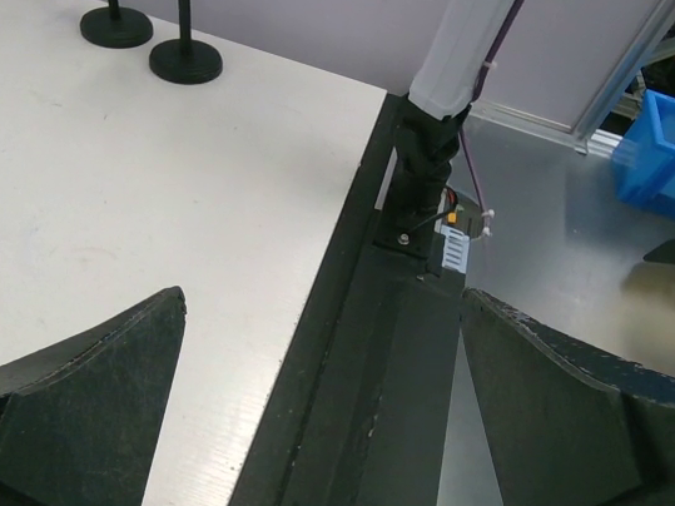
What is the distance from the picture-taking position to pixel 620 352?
0.568 metres

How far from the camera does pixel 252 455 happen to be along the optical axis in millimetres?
420

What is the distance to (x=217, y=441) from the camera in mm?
420

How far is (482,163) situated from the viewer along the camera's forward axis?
745 millimetres

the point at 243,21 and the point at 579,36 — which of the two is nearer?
the point at 579,36

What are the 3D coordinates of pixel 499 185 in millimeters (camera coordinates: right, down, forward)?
(235, -98, 716)

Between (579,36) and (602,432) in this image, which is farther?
(579,36)

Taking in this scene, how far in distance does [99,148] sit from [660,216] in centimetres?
79.8

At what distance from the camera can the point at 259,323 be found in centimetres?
50.0

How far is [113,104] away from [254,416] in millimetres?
475

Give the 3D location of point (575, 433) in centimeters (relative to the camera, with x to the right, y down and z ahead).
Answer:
(3.9, 3.0, 8.2)

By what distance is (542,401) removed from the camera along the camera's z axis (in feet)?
0.310

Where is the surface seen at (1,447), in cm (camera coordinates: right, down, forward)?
(-4.6, 2.7, 6.6)

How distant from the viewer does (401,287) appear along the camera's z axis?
1.836ft

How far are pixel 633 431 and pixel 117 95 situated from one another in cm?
74.1

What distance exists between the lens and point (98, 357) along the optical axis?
9.3 centimetres

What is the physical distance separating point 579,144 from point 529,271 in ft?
1.094

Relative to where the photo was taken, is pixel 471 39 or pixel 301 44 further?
pixel 301 44

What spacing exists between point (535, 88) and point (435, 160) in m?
0.371

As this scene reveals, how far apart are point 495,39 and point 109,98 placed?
512mm

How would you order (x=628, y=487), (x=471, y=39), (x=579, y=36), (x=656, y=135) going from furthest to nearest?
1. (x=579, y=36)
2. (x=656, y=135)
3. (x=471, y=39)
4. (x=628, y=487)

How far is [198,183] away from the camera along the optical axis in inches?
23.70

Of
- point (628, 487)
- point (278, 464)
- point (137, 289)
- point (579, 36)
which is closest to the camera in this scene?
point (628, 487)
